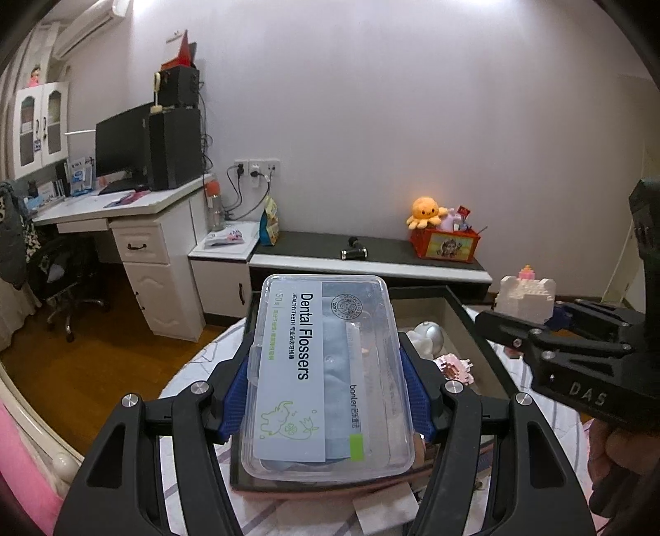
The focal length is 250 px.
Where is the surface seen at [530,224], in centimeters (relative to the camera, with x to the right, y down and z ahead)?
(138.5, -30.9, 126.3)

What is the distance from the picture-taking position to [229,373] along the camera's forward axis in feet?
0.264

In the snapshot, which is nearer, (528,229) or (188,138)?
(188,138)

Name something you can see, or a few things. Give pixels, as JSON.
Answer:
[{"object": "glass-walled tray", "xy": [474, 326]}, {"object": "clear floss box", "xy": [326, 371]}]

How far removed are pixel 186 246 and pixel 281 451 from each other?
1145mm

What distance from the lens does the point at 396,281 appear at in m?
1.066

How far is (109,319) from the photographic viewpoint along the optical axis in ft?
3.793

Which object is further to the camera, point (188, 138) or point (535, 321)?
point (188, 138)

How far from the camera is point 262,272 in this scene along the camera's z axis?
3.565ft

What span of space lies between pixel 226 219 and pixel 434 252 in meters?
1.121

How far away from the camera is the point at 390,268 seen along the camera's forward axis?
1092 mm

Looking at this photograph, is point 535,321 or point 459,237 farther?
point 459,237

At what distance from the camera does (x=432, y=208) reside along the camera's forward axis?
1.110m

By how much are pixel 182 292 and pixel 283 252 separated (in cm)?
51.0

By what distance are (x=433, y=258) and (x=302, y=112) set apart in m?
0.970

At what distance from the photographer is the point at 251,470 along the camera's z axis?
0.062 m

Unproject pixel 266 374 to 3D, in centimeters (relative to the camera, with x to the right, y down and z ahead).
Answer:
(-2.0, 3.7, 8.3)

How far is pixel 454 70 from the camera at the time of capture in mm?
862
